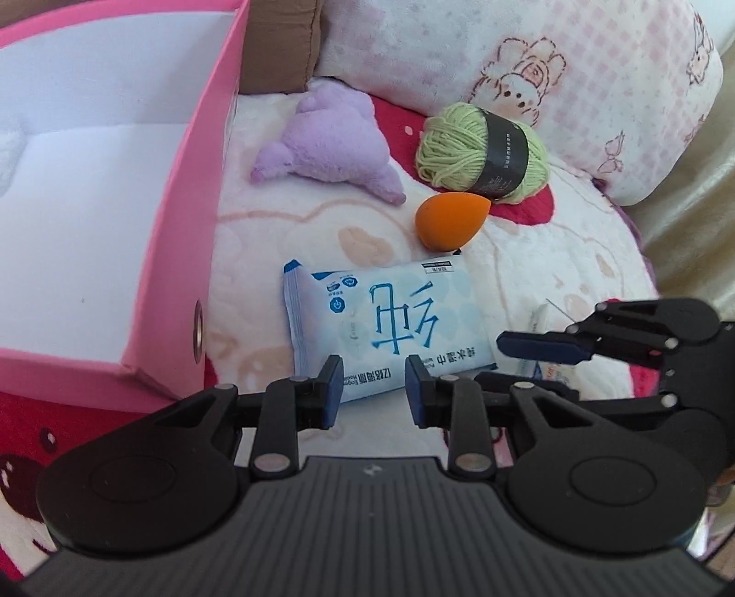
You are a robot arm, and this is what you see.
The estimated depth of the spot at (481, 110) from the camera is 24.0 cm.
Of the two, the spot at (149, 392) and the spot at (583, 25), the one nearest the camera is the spot at (149, 392).
The z-distance from the camera to the spot at (544, 30) is 23.6 cm.
The spot at (493, 22) is at a depth of 23.0 cm.
Of the spot at (484, 153) and the spot at (115, 465), the one nearer the lens is the spot at (115, 465).
The distance from the spot at (544, 30) to the spot at (149, 392) is 39.5 cm.
